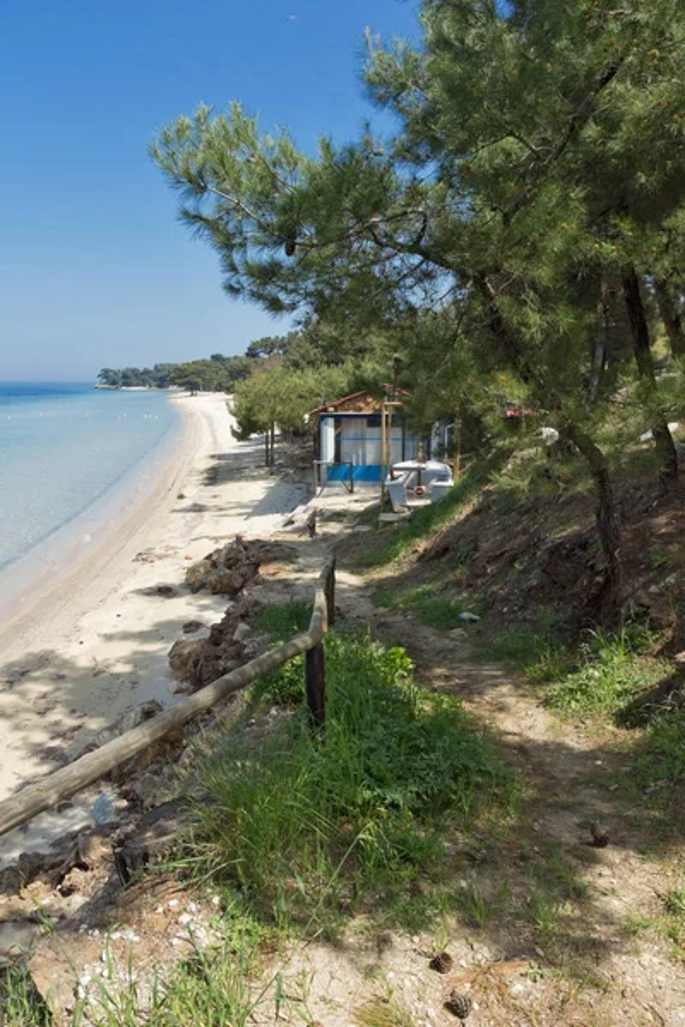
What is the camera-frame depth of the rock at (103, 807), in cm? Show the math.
Edge pixels: (103, 792), (103, 826)
Actual size parallel to the image plane ≈ 29.8 cm
Size in pixels = 826 - 792 = 34 px
Focal length ≈ 700 px
Depth = focal length · actual size / size in pixels = 700 · 29.8 / 34 = 613.5 cm
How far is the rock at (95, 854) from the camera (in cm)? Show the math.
Edge pixels: (92, 833), (92, 870)
Actual size parallel to the image plane ≈ 27.5 cm
Size in pixels = 870 - 833 = 37 px
Depth = focal length · actual size / size in pixels = 700 · 27.5 / 37 = 520.3 cm
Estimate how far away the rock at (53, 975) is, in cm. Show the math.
Edge pixels: (40, 940), (67, 1026)
Actual size parallel to the image plane ≈ 32.3 cm
Size in pixels = √((67 - 40)² + (1026 - 940)²) = 90 px
Depth = focal length · actual size / size in pixels = 700 · 32.3 / 90 = 251.2 cm
